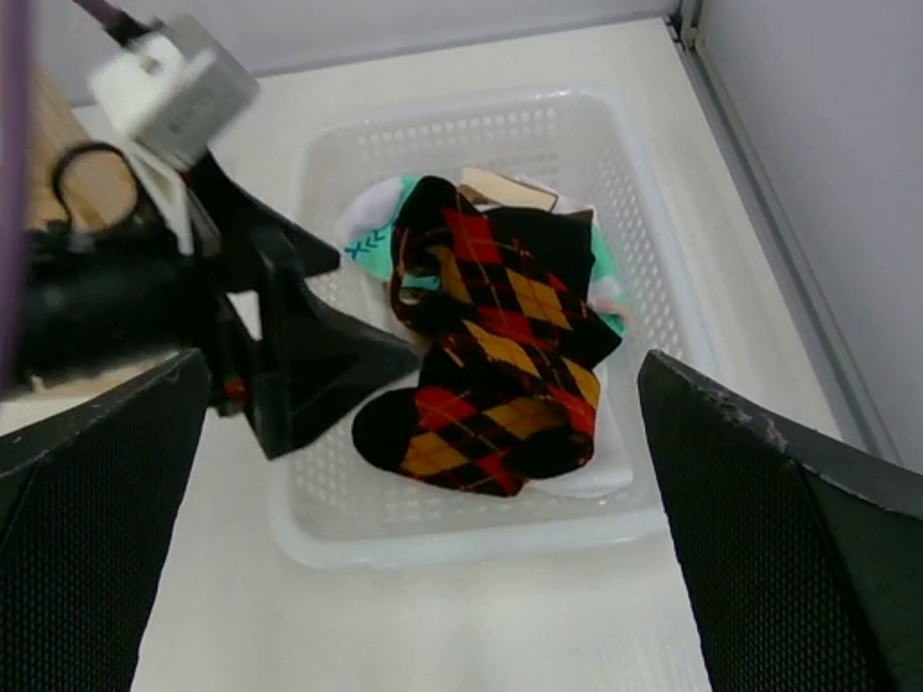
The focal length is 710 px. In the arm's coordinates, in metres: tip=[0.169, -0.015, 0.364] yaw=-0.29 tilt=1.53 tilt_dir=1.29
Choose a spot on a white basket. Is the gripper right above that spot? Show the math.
White basket: at (339, 511)
Spot straight below the gripper: (505, 649)
Error right in the image ~ -0.101 m
Error up in the image ~ 0.075 m
Image right, in the arm's axes = (cos(yaw), sin(yaw)) = (cos(-0.29), sin(-0.29)) = (0.958, -0.286)
Image up, in the arm's axes = (-sin(yaw), cos(yaw)) = (0.286, 0.958)
Move = error right * image right + error up * image up = -0.101 * (0.958, -0.286) + 0.075 * (0.286, 0.958) = (-0.075, 0.101) m
Target = tip + move = (0.169, -0.015) + (-0.075, 0.101) = (0.094, 0.086) m
Length of the move = sqrt((-0.075)**2 + 0.101**2) = 0.126 m
Lined up (within 0.02 m)? 0.126 >= 0.02, so no
